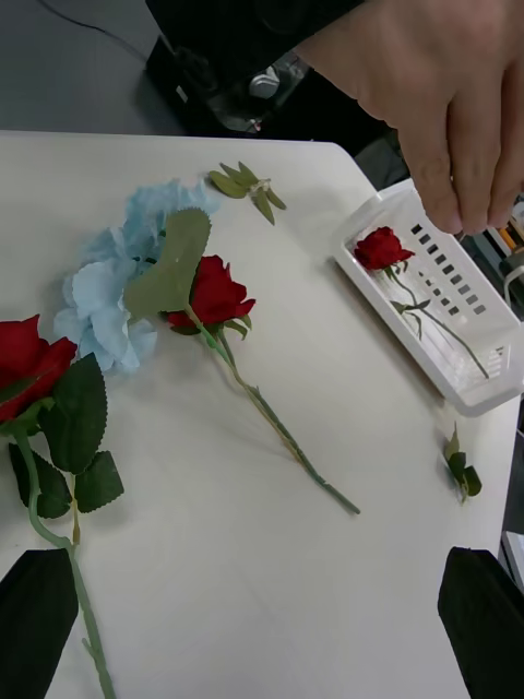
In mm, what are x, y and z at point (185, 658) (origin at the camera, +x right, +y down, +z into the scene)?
(-50, 206, 283)

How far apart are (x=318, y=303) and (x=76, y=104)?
5.624 feet

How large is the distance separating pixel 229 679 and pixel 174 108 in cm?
237.3

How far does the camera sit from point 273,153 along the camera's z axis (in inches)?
30.08

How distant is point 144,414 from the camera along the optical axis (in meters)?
0.353

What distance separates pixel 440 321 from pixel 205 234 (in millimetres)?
666

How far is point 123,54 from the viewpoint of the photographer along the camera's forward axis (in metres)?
2.178

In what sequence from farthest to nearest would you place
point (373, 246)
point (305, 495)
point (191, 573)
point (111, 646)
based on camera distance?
1. point (373, 246)
2. point (305, 495)
3. point (191, 573)
4. point (111, 646)

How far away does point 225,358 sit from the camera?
1.421 ft

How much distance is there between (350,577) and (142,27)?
300.2 centimetres

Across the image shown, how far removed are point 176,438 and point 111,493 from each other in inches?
3.93

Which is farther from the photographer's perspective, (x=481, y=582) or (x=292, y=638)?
(x=292, y=638)

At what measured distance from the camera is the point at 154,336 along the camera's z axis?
37.2 cm

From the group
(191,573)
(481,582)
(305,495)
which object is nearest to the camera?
(481,582)

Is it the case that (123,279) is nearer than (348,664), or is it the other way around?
(123,279)

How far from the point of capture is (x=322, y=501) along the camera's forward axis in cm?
42.8

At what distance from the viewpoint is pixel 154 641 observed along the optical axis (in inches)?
10.88

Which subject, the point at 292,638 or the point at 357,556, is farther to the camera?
the point at 357,556

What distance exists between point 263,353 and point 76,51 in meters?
2.168

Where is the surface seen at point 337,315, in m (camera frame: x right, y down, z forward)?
(0.114, -0.051, 0.627)

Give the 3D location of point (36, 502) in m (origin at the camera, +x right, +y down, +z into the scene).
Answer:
(-0.135, 0.092, 0.256)

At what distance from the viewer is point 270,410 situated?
44.3 cm

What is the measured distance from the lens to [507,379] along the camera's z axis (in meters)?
0.669
